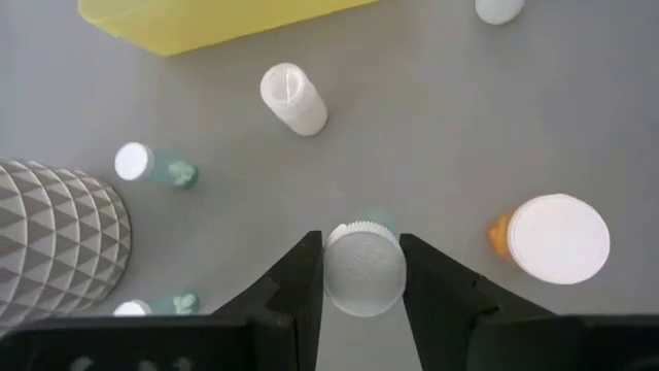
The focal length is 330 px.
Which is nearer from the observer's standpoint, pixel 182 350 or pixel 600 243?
pixel 182 350

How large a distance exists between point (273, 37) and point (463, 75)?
0.152 m

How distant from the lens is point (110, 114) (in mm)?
296

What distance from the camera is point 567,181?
0.218m

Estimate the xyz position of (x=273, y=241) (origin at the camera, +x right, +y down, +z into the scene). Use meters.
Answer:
(-0.045, 0.040, 0.255)

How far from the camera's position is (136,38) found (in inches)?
10.23

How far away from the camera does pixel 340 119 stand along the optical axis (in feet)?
0.832

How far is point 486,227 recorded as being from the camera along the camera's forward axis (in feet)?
0.741

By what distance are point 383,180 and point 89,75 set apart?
0.287 m

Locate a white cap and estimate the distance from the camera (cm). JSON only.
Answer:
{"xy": [362, 270], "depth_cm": 9.8}

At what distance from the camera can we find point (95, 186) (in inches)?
10.53

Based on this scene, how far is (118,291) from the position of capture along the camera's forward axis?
27.8 cm

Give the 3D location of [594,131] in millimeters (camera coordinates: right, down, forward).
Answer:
(174, -38, 218)

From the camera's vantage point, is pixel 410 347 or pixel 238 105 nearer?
pixel 410 347

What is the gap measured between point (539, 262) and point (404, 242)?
103 mm

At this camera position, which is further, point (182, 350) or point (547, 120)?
point (547, 120)

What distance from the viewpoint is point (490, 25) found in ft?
0.781

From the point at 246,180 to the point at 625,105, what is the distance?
0.882 feet
